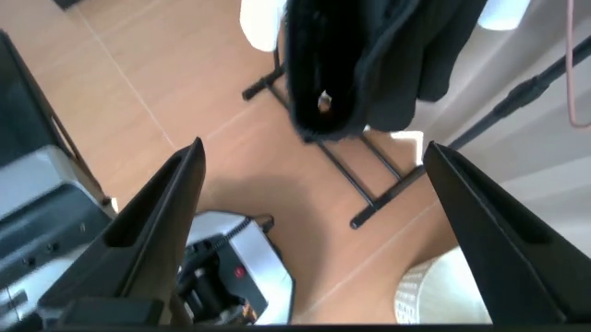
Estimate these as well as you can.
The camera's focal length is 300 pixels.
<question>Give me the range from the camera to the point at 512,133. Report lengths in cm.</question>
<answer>88.1 cm.</answer>
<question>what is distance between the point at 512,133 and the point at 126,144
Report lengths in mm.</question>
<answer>1485 mm.</answer>
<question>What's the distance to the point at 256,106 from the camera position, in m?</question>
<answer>1.413 m.</answer>
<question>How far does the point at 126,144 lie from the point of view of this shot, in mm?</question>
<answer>1371 mm.</answer>
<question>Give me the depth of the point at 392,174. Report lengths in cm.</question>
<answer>129.1 cm.</answer>
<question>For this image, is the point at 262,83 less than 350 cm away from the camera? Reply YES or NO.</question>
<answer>YES.</answer>
